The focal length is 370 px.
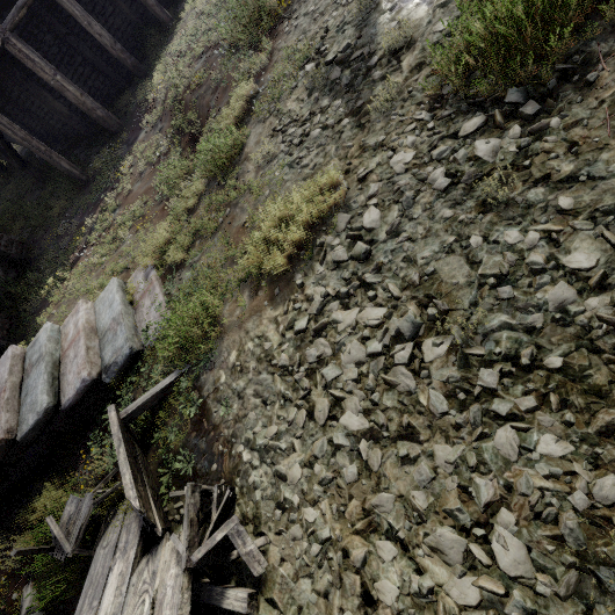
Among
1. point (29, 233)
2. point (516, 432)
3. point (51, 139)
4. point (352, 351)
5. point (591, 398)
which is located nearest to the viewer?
point (591, 398)

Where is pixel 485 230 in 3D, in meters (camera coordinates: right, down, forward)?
(1.47, -0.64, 3.17)

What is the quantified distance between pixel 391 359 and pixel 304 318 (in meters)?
1.11

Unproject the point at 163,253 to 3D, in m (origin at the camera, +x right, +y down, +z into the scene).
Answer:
(-2.78, -1.03, 6.99)

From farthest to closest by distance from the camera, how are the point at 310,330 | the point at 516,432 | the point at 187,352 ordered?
the point at 187,352
the point at 310,330
the point at 516,432

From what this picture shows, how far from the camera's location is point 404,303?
11.0 ft

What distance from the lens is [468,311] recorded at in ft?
9.80

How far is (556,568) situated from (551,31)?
164 inches

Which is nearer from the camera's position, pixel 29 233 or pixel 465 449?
pixel 465 449

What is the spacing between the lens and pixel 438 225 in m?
3.47

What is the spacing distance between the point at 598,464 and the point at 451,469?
0.81 m

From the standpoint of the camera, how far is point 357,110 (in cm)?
488

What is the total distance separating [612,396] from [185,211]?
7.07m

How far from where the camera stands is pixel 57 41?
44.8 ft

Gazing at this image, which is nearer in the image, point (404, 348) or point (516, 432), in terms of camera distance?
point (516, 432)

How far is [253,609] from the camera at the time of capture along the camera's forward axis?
9.98 feet

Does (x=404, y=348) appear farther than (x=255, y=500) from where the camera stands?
No

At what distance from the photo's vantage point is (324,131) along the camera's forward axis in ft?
17.0

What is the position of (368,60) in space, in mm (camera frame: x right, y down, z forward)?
(825, -3402, 5180)

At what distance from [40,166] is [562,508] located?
2131 centimetres

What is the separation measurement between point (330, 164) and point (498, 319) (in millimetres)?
2678

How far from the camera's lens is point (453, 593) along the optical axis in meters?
2.33

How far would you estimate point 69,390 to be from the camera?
574 centimetres
